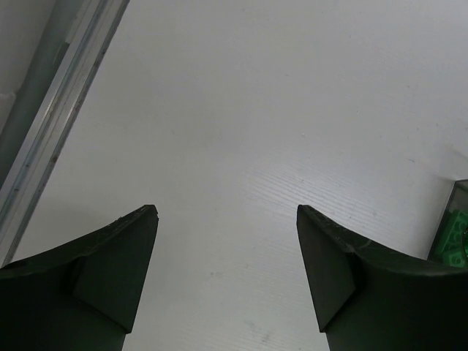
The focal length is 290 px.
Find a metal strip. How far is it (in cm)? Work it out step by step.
Location: (26, 179)
Edge pixels: (34, 119), (67, 134)
Span in the image = √((67 − 34)² + (134 − 119)²) = 36 px
Actual span ≈ 3.9 cm
Depth = focal length × actual span ÷ span in the image = 290 × 3.9 ÷ 36 = 31.4 cm
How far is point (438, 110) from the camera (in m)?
0.384
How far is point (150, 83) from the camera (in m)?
0.327
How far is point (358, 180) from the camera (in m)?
0.356
